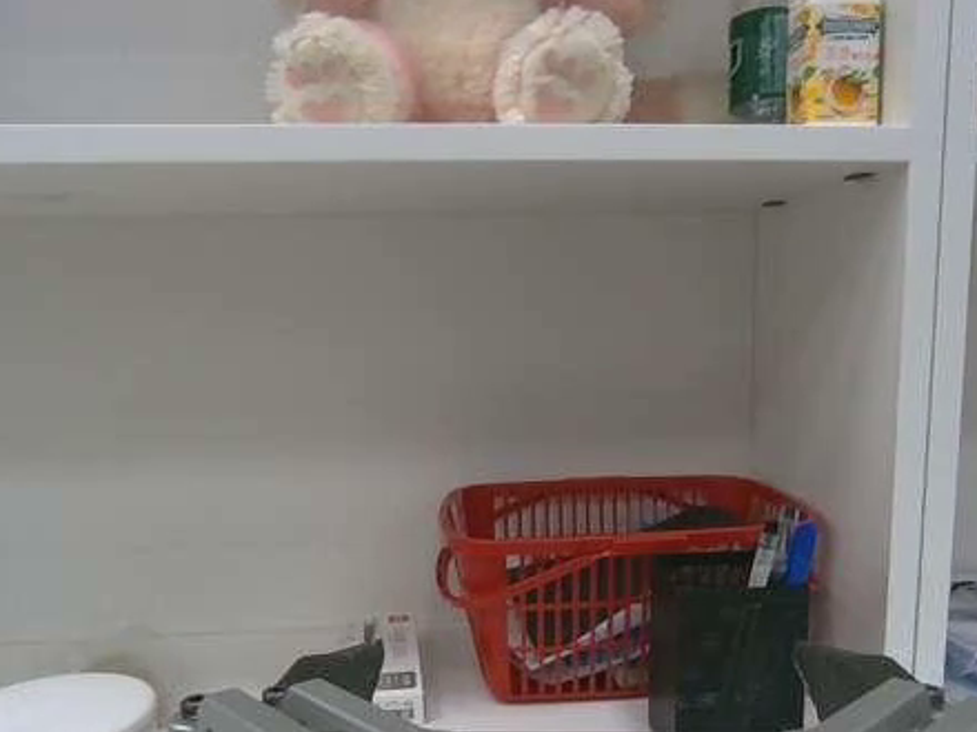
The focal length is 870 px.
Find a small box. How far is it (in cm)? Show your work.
Location: (838, 21)
Edges: (789, 55), (880, 55)
Size in the image = 880 - 789 = 91 px
True size ≈ 4.9 cm
Depth = focal length * true size / size in the image = 870 * 4.9 / 91 = 46.8 cm
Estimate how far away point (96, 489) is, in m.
0.67
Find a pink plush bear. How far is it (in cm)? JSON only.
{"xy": [458, 18], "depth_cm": 50.8}
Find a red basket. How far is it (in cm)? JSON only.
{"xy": [547, 562], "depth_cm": 53.9}
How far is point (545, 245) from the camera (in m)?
0.68
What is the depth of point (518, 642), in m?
0.55
